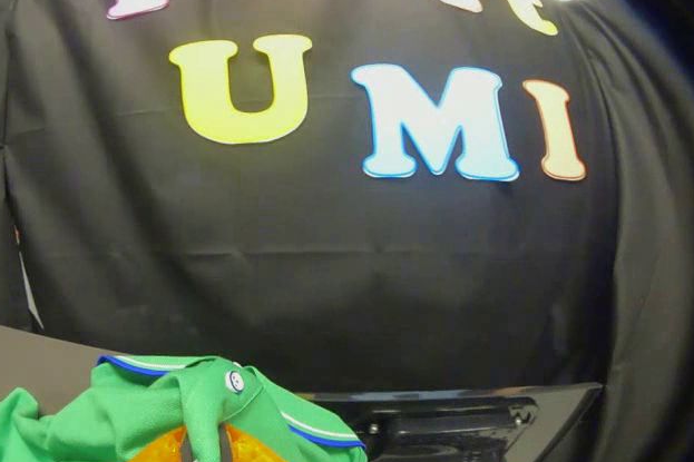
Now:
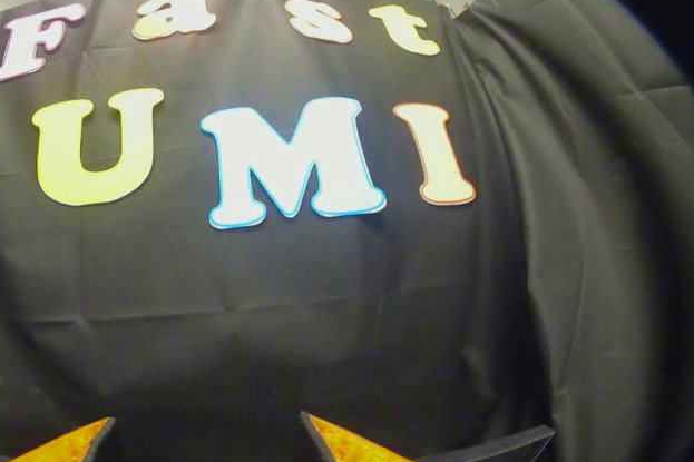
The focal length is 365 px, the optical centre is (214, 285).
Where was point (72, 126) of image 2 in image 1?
[217, 66]
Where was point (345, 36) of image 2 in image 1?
[476, 5]
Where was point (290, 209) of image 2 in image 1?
[437, 167]
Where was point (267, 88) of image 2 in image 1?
[412, 48]
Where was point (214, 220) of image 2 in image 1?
[368, 169]
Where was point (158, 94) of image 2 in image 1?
[306, 41]
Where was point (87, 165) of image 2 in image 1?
[238, 105]
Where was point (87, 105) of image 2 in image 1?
[230, 46]
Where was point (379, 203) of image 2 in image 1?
[513, 172]
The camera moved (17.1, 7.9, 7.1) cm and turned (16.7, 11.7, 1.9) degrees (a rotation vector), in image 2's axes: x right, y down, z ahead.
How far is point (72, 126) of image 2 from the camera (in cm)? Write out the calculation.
Same point in image 1: (217, 66)
Lens distortion: too large to triangulate
Estimated depth ~ 74.6 cm
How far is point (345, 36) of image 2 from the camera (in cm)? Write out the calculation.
Same point in image 1: (476, 5)
Lens distortion: too large to triangulate
Estimated depth ~ 65.9 cm
